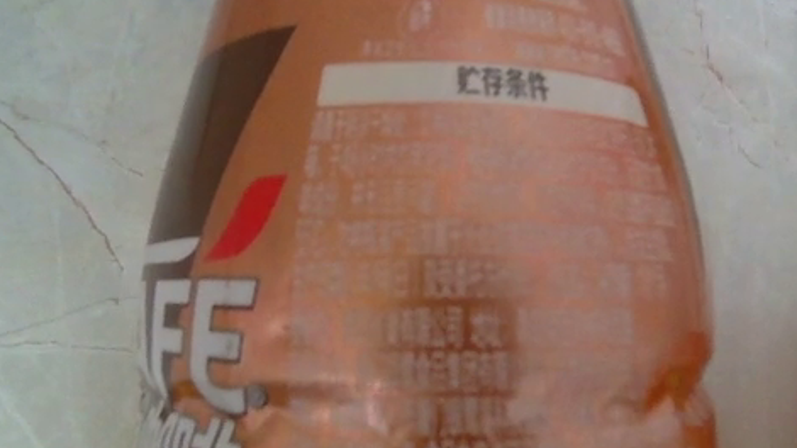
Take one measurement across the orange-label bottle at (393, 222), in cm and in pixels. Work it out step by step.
Actual size ≈ 5.5 cm
Edges: (153, 222), (694, 222)
Size in pixels = 694 - 153 = 541 px
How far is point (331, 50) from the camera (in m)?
0.060
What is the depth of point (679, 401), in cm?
6.1
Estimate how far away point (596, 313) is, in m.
0.056
